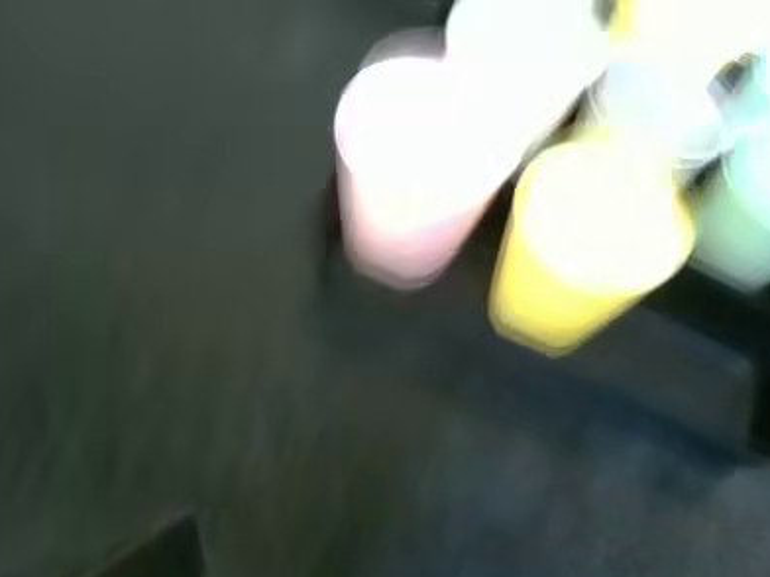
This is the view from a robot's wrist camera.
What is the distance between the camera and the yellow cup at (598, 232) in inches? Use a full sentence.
The range from the camera to the yellow cup at (598, 232) is 11.4 inches.
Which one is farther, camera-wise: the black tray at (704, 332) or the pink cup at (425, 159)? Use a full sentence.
From the camera's viewpoint, the farther of the black tray at (704, 332) and the pink cup at (425, 159) is the black tray.
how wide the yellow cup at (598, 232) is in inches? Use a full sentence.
The estimated width of the yellow cup at (598, 232) is 2.9 inches.
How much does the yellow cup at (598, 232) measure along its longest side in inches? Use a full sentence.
Lengthwise, the yellow cup at (598, 232) comes in at around 4.3 inches.
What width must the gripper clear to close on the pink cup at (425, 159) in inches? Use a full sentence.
To fit around the pink cup at (425, 159), the fingers should spread 3.0 inches.
